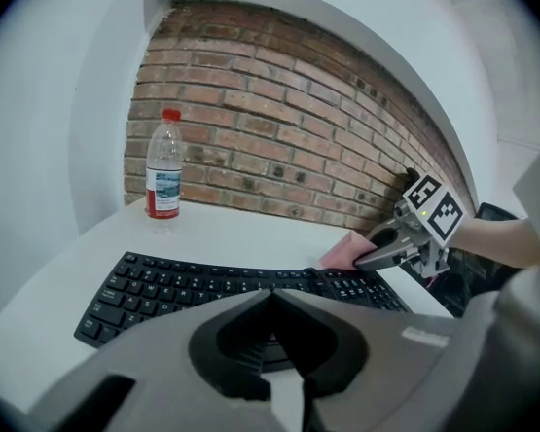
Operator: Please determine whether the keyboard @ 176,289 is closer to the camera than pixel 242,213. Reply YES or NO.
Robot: YES
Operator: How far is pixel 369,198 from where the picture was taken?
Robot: 0.563 meters
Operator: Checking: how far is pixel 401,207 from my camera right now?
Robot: 0.195 meters
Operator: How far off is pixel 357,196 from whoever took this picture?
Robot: 0.548 meters
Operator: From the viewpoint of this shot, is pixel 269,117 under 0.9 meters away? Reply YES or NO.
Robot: YES
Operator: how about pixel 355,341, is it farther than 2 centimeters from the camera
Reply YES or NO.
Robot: YES
